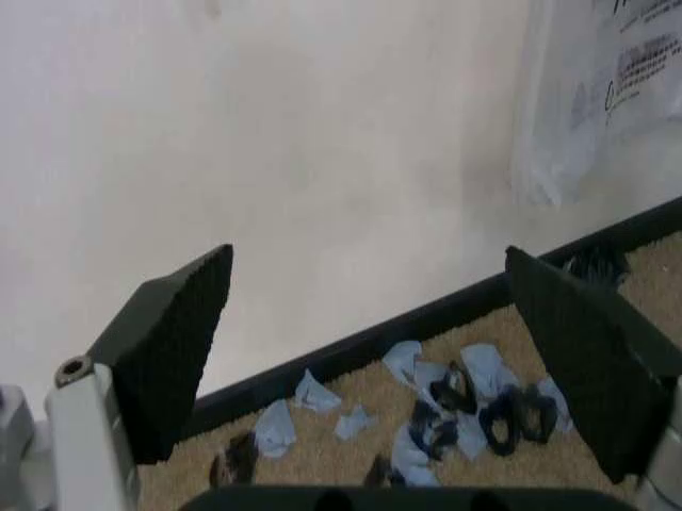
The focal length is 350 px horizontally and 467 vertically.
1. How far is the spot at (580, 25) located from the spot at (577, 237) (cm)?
roughly 28 cm
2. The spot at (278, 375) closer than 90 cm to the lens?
yep
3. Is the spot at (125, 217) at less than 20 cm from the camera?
nope
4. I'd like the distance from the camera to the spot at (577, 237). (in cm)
roughly 46 cm
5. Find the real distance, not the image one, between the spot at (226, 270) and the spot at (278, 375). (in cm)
roughly 34 cm
